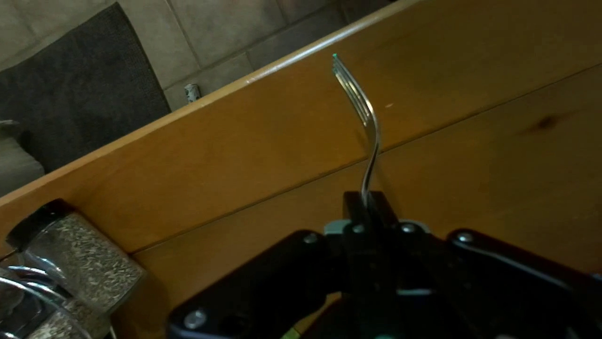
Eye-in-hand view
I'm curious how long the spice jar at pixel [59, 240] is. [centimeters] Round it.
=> Estimated 9cm.
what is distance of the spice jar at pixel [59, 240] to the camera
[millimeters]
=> Depth: 252mm.
